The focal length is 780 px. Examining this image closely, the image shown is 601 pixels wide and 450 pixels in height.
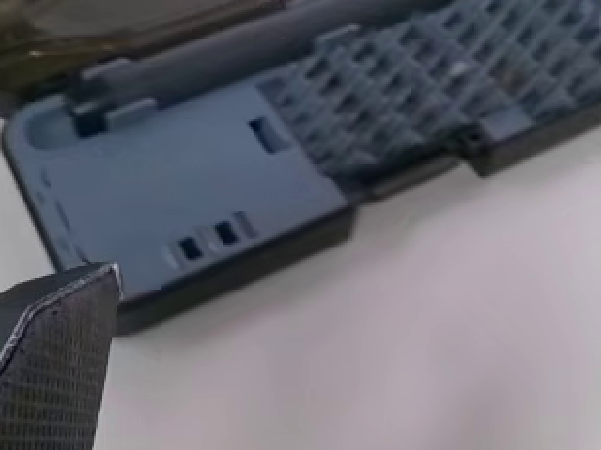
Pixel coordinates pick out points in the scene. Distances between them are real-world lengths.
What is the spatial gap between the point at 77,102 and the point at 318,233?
81 mm

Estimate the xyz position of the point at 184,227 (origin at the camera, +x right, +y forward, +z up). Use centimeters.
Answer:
(-3.2, 21.1, -0.1)

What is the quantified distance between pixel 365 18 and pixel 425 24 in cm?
2.0

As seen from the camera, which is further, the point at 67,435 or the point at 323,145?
the point at 323,145

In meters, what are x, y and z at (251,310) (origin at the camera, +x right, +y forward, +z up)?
(-0.014, 0.217, -0.024)

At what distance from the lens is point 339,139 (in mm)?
231

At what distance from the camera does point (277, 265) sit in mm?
219

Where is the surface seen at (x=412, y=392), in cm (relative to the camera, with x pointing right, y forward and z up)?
(2.9, 20.2, -4.4)

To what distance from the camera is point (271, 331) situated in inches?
8.38

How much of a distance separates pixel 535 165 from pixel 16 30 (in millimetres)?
185

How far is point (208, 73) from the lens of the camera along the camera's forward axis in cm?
24.1

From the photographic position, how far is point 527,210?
24.5 centimetres

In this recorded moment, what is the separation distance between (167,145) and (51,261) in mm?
48

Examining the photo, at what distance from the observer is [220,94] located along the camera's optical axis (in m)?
0.240

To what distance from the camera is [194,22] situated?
0.925 ft

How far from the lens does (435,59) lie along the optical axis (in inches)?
9.75

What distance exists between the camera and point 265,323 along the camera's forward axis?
21.4cm

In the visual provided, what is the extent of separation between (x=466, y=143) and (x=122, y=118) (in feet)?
0.341

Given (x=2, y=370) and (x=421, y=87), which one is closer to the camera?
(x=2, y=370)

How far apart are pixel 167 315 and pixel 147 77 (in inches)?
2.96

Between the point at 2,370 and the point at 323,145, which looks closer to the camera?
the point at 2,370
